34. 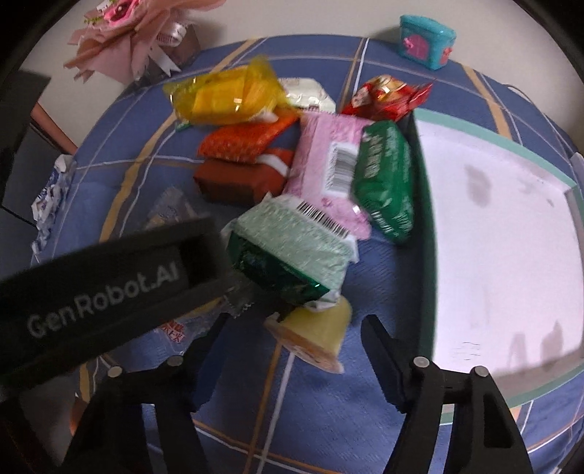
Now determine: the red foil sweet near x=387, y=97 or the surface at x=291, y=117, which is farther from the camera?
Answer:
the surface at x=291, y=117
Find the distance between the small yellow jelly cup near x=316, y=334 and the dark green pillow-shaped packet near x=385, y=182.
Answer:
8.7 centimeters
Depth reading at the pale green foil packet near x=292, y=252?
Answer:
10.3 centimeters
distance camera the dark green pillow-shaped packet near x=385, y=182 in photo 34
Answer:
11.0 centimeters
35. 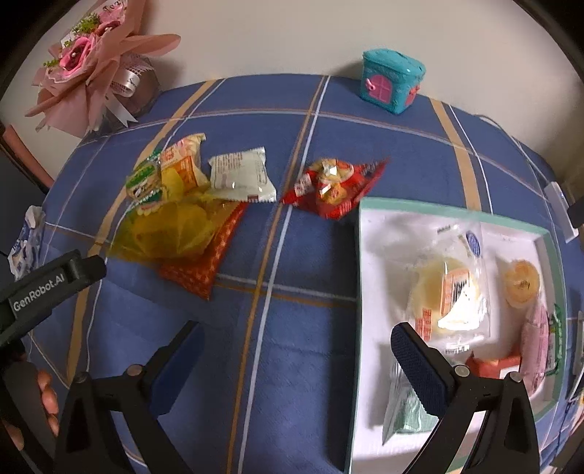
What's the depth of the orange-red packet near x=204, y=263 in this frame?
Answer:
17.4 centimeters
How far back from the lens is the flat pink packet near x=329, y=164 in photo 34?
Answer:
13.0 centimeters
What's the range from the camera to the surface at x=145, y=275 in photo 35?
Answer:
18.2 centimeters
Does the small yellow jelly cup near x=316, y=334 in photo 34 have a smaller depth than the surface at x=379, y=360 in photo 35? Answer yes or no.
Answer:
yes
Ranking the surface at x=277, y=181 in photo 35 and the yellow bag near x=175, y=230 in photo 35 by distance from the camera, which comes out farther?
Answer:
the surface at x=277, y=181 in photo 35
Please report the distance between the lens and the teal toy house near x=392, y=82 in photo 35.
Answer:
20.9 centimeters
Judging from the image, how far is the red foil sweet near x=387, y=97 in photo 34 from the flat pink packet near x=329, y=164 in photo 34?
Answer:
8.4 centimeters
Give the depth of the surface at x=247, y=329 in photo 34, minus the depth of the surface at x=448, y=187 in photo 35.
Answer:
-6.3 centimeters
